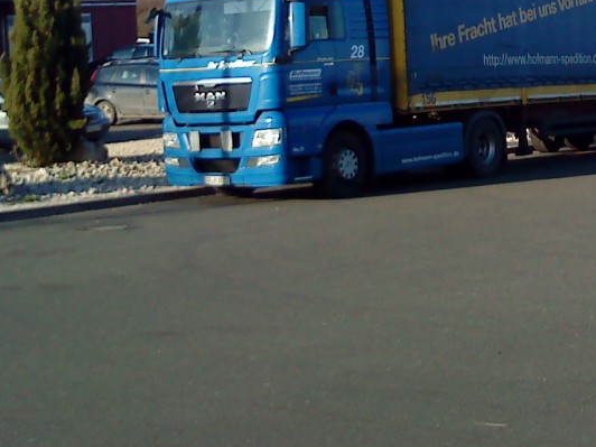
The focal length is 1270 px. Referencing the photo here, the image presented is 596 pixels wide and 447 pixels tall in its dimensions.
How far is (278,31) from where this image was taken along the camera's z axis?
669 inches

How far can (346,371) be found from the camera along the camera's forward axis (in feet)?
26.4

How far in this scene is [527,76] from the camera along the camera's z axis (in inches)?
835

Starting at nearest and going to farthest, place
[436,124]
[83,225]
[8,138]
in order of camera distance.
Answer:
[83,225], [436,124], [8,138]

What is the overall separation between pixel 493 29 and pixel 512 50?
2.16ft

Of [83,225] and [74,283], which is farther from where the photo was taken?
[83,225]

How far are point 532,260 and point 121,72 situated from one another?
22027mm

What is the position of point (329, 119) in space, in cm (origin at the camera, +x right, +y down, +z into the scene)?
(44, -144, 1766)

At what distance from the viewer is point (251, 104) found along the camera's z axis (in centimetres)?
1707

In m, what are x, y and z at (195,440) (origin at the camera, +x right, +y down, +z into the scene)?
(-0.52, 1.12, 6.75)

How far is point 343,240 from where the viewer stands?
13.7m

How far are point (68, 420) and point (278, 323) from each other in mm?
2613

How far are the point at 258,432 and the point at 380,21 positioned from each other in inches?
491

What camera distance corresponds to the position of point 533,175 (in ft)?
67.4

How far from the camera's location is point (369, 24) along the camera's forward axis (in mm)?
18359

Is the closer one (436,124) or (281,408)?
(281,408)

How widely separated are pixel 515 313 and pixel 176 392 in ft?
9.85

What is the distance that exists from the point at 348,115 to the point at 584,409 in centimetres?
1125

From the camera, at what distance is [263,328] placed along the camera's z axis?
9.42 meters

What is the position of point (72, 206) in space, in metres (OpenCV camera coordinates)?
(-3.00, -0.24, 17.46)

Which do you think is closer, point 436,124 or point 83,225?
point 83,225

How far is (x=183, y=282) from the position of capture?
1147cm

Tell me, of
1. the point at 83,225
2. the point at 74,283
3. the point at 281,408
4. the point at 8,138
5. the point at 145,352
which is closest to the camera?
the point at 281,408
